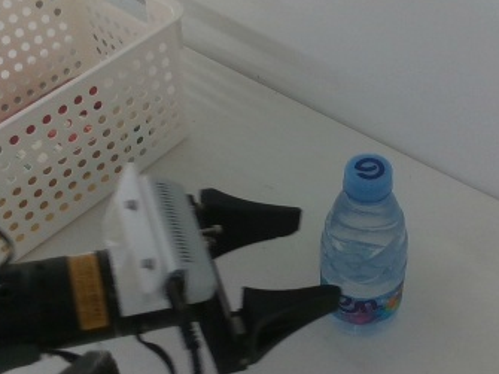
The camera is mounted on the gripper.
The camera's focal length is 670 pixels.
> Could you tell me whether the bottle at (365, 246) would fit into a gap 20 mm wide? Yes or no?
No
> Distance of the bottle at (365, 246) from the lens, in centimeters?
45.8 cm
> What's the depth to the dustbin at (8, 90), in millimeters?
681 mm
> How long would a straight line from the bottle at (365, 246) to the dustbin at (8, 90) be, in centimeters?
43.0 cm
